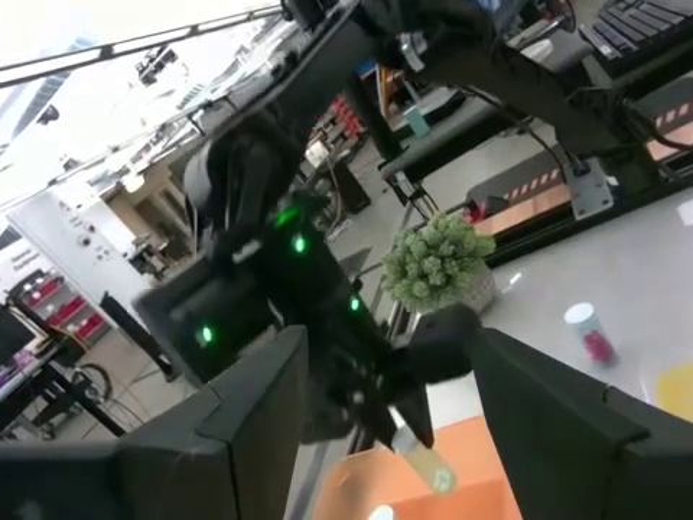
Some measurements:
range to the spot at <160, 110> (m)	4.87
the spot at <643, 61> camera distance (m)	0.83
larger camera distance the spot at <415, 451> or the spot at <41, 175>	spot at <41, 175>
